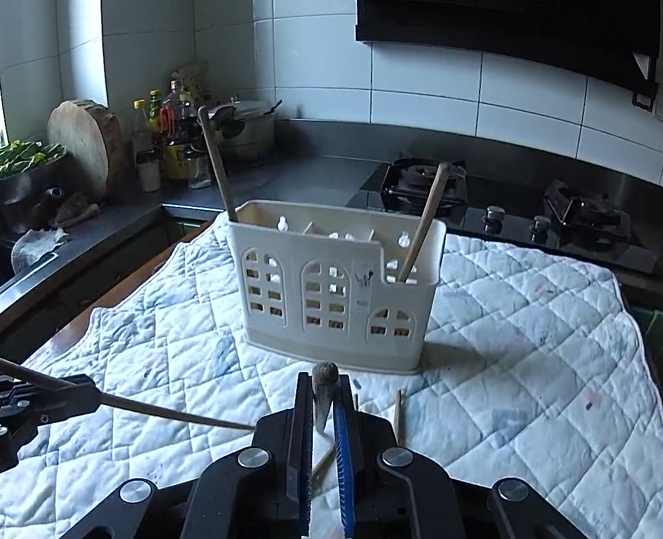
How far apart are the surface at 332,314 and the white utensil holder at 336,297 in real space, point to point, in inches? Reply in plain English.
The vector from the surface at 332,314 to the white utensil holder at 336,297 has a length of 0.8 inches.
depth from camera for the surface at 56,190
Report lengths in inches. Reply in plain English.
Along the camera's viewing axis, the surface at 56,190 is 26.3 inches out.
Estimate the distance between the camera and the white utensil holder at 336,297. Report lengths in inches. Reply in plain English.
From the lens, the white utensil holder at 336,297 is about 13.2 inches away.
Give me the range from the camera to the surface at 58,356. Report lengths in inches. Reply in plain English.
Along the camera's viewing axis, the surface at 58,356 is 14.7 inches out.
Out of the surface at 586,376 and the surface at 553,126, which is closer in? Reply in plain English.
The surface at 586,376 and the surface at 553,126 differ in depth, and the closer of them is the surface at 586,376.
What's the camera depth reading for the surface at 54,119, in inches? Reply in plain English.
Seen from the camera, the surface at 54,119 lies at a depth of 31.1 inches.
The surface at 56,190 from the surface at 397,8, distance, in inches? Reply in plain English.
The distance of the surface at 56,190 from the surface at 397,8 is about 38.7 inches.
